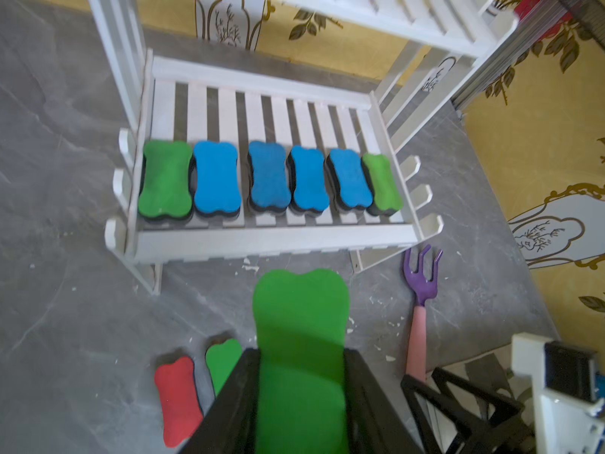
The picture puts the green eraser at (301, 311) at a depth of 0.096 m.
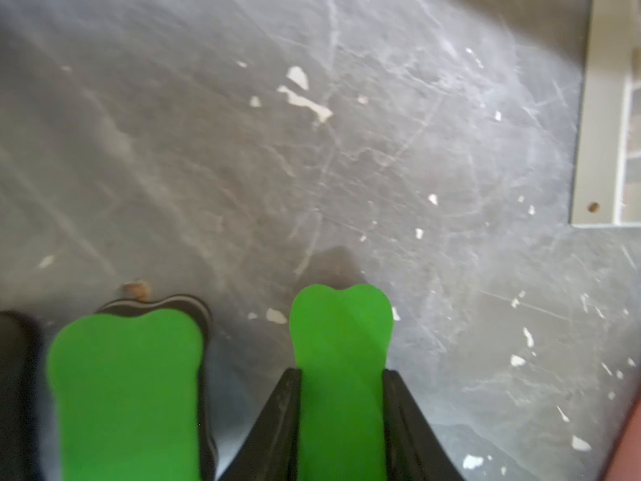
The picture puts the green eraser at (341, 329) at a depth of 0.095 m.
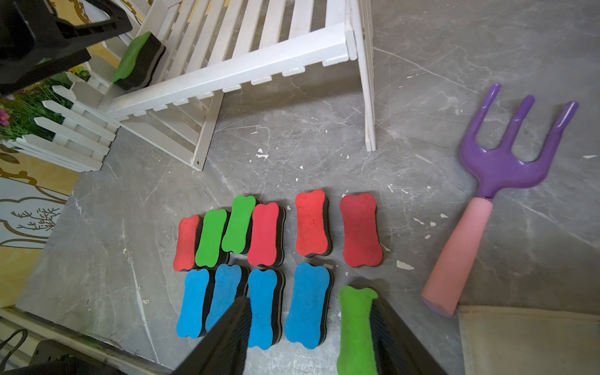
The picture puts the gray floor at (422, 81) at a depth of 0.275 m.
